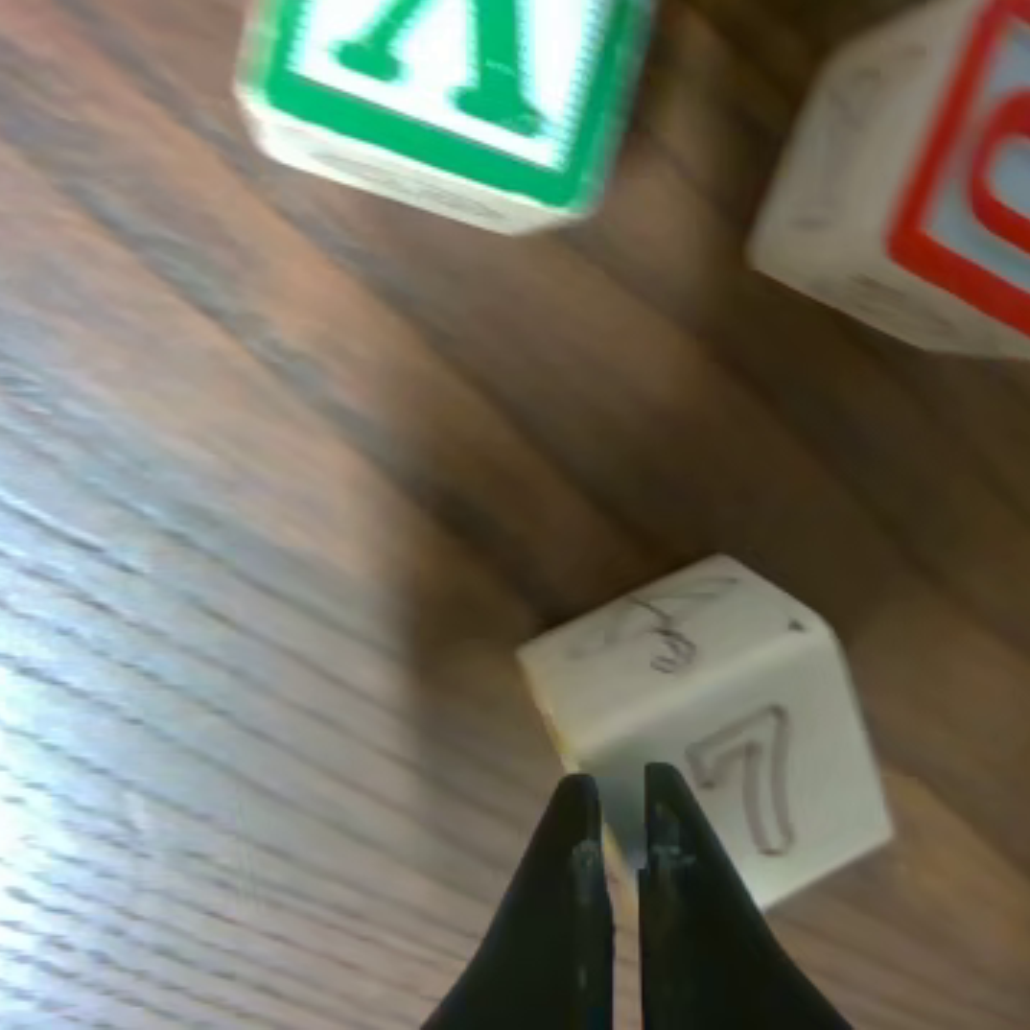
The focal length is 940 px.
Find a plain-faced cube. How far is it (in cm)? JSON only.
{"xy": [697, 683], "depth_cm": 9.7}
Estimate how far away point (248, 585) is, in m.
0.11
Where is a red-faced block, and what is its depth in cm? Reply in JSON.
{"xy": [991, 142], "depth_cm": 9.2}
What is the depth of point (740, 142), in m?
0.12
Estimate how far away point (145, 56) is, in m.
0.10
